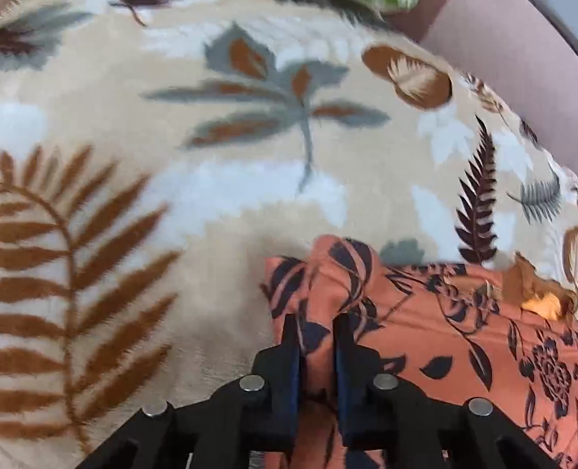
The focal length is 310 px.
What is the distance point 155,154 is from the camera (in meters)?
0.152

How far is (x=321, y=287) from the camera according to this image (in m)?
0.116

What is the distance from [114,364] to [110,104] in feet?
0.472

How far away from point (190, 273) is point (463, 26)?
1.727 ft

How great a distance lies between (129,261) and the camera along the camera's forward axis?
0.409ft

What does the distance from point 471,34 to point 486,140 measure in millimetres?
223

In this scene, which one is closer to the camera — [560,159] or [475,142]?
[475,142]

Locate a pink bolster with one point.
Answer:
(517, 60)

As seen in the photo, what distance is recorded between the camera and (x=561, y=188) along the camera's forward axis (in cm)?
38.6

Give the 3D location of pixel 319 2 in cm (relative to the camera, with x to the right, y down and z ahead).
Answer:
(2.9, -26.4, 28.1)

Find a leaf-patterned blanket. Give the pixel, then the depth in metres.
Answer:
(109, 177), 0.137 metres

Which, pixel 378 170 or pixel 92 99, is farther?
pixel 378 170

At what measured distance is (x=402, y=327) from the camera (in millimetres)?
141

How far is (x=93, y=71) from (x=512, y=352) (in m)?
0.344

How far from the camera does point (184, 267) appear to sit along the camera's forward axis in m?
0.134

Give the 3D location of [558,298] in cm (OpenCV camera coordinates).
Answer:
(28.0, 6.6, 23.0)

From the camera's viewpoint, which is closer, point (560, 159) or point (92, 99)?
point (92, 99)

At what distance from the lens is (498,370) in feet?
0.489

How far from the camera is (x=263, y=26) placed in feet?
0.763
